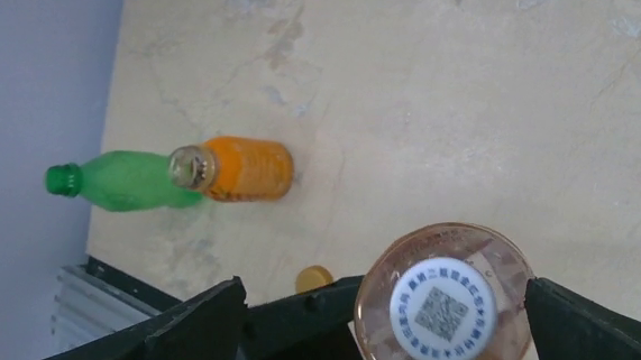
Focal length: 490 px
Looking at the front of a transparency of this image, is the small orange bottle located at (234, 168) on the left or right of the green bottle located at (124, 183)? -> right
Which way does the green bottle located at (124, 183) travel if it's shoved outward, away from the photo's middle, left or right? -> left
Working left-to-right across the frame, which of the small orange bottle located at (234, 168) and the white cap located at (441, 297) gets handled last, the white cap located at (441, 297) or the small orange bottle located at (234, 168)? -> the white cap
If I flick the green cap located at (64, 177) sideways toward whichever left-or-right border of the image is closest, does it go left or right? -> left
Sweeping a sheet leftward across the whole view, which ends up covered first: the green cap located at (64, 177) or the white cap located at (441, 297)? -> the white cap
